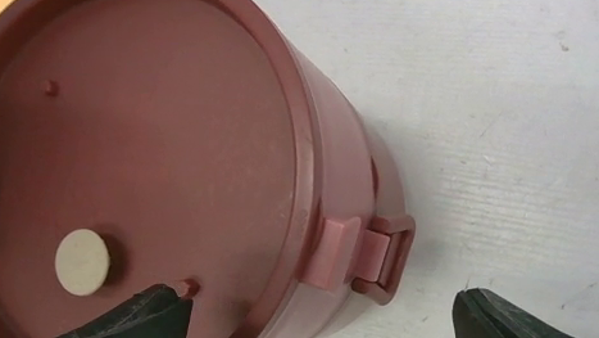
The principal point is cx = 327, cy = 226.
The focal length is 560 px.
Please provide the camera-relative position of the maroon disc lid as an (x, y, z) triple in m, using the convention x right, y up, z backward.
[-0.066, 0.036, -0.182]
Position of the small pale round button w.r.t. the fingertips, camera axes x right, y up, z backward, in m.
[-0.074, 0.008, -0.024]
